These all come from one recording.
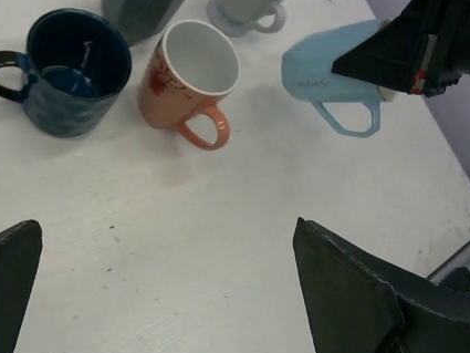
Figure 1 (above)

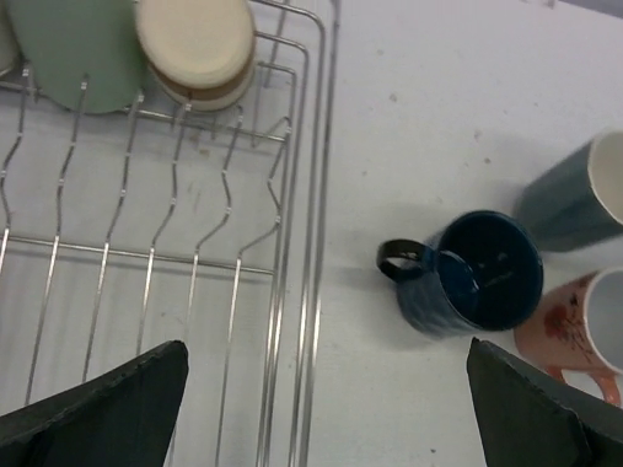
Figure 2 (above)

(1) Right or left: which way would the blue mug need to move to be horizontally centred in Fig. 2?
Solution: left
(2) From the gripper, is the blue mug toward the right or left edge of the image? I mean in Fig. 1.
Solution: left
